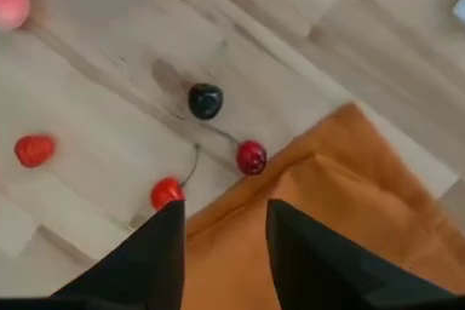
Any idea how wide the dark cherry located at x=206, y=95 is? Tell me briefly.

Roughly 0.8 in.

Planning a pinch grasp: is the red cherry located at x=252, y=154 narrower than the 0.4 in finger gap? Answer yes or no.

No

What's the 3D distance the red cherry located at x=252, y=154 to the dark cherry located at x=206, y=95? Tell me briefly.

Best guess: 2.0 in.

